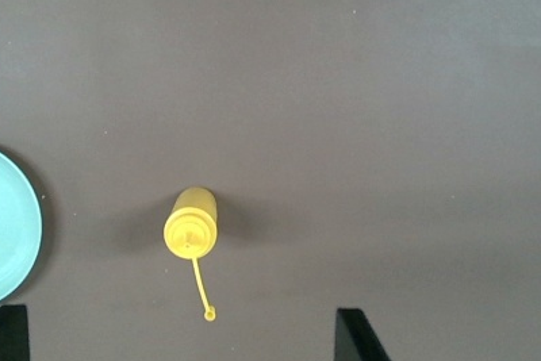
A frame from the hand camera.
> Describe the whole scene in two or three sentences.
A yellow squeeze bottle stands on a plain grey-brown surface, with a thin yellow strap hanging from its top. Part of a light turquoise round object, possibly a plate, shows at the left edge. Two black gripper fingers poke in at the bottom of the view.
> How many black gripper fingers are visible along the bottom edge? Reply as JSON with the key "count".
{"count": 2}
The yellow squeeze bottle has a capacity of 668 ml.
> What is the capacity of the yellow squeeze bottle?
The yellow squeeze bottle has a capacity of 668 ml.
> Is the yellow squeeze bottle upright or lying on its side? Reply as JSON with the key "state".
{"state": "upright"}
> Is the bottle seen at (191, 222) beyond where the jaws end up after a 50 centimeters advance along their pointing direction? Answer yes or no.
no
